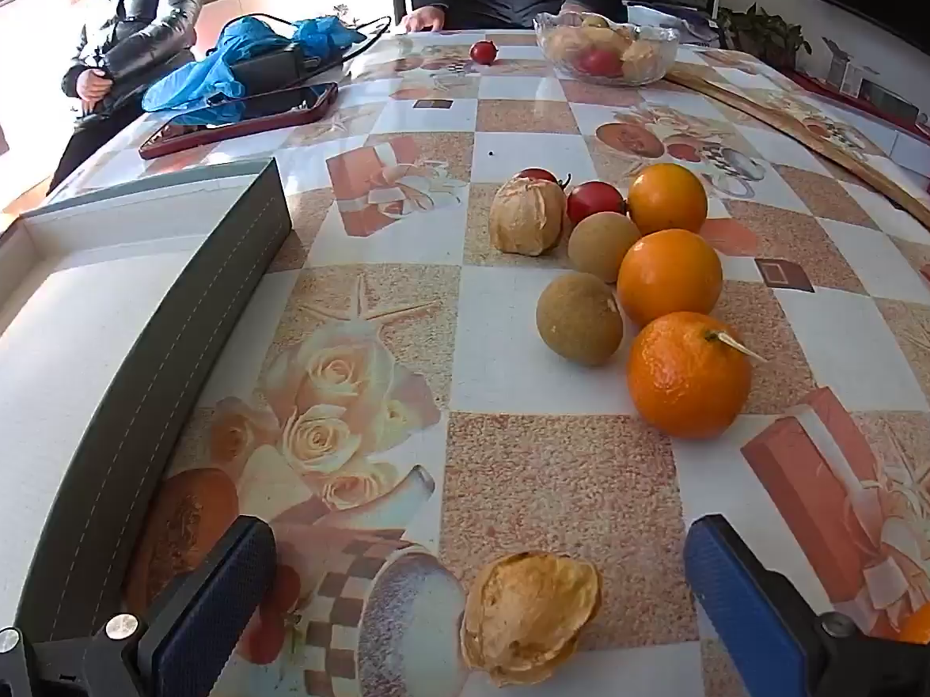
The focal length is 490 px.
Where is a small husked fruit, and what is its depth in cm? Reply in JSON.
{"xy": [579, 320], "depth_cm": 11.3}
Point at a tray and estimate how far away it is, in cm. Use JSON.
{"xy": [100, 376], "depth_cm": 12.0}
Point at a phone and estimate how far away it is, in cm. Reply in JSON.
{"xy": [281, 109], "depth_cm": 26.0}
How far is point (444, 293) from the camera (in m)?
0.138
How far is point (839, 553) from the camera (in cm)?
8.5
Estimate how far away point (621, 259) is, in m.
0.130
